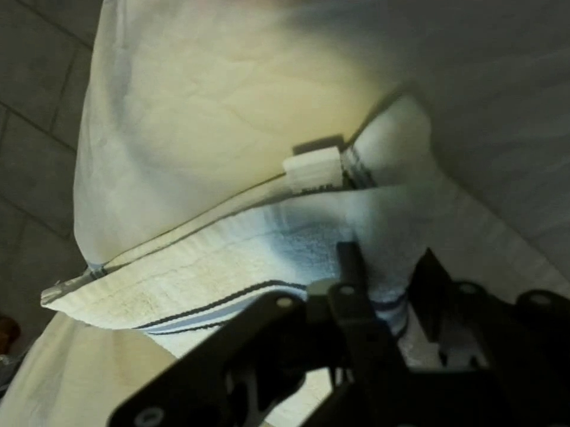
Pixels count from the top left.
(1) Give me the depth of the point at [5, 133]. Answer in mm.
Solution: Approx. 1406 millimeters
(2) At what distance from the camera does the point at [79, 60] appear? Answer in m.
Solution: Approx. 1.246 meters
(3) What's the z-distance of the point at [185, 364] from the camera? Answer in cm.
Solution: Approx. 9.6 centimeters
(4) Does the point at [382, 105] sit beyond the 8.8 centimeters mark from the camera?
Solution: Yes
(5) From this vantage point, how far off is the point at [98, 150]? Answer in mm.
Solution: Approx. 268 millimeters
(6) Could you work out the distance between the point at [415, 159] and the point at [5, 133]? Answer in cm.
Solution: Approx. 154.8 centimeters
